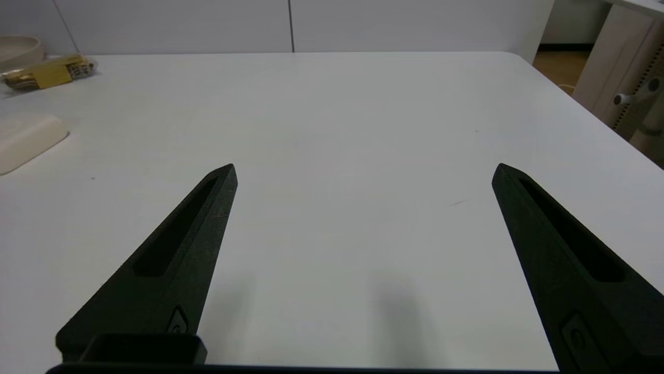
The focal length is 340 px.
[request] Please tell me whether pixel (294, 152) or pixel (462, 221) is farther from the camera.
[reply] pixel (294, 152)
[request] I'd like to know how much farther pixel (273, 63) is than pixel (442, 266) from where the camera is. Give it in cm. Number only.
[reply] 33.7
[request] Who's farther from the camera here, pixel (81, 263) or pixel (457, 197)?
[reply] pixel (457, 197)
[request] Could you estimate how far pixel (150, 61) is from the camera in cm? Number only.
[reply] 60.6
